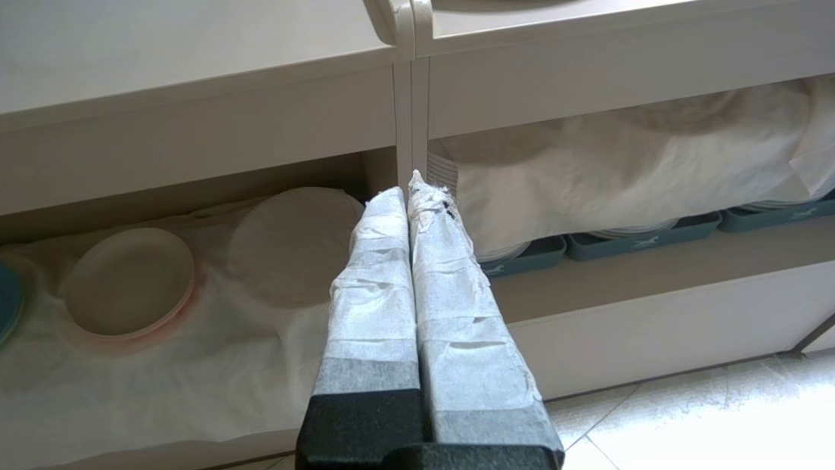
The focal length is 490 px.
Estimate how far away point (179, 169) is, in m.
0.424
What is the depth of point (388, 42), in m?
0.367
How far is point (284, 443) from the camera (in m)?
0.949
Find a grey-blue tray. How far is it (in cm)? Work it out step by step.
Location: (588, 247)
Endpoints: (567, 248), (717, 225)
Size in pixels = sqrt((717 - 567)^2 + (248 - 225)^2) = 152 px
Physical size ≈ 25.9 cm
Distance = focal length * physical size / size in pixels = 490 * 25.9 / 152 = 83.5 cm
